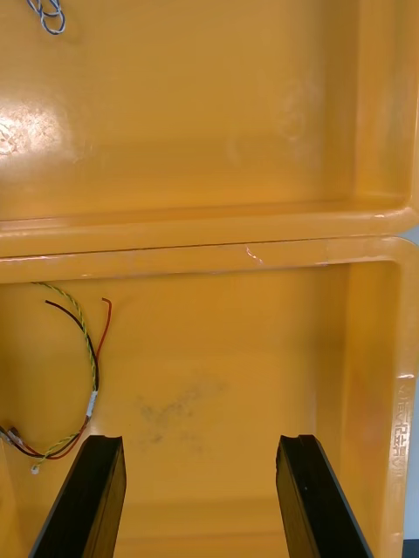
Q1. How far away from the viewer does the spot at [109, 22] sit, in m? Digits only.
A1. 0.228

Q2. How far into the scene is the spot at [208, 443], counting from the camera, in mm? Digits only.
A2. 302

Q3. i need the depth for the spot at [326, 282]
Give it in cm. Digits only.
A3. 27.1

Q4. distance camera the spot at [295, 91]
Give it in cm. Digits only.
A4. 23.9

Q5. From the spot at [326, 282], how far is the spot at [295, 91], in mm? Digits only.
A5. 142

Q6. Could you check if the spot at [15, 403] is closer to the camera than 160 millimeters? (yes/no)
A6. No.

